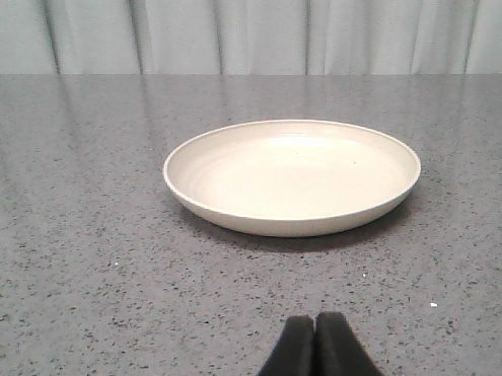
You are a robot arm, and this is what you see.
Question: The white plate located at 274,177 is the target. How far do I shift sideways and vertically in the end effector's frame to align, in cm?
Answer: Left 2.6 cm, then down 4.7 cm.

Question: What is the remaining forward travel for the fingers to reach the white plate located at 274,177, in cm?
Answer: Approximately 30.2 cm.

